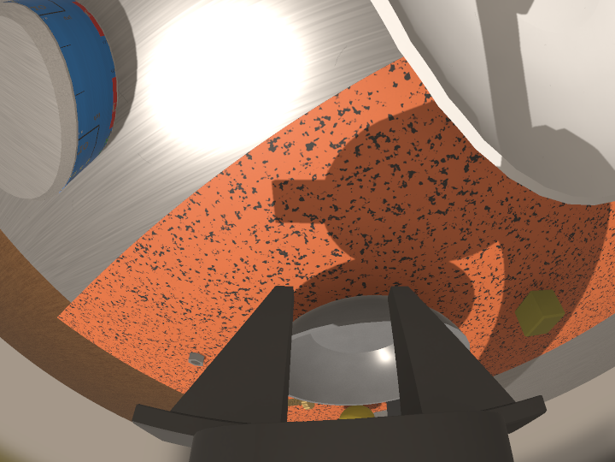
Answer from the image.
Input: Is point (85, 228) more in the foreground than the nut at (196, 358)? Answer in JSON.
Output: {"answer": true}
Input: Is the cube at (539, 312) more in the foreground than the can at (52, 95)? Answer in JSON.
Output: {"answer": false}
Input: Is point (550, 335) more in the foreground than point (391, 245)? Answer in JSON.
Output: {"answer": false}
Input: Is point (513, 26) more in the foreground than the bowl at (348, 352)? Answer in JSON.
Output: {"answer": true}
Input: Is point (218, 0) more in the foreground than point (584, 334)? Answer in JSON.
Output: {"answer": true}
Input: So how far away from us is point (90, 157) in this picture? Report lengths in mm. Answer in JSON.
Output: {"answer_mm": 98}
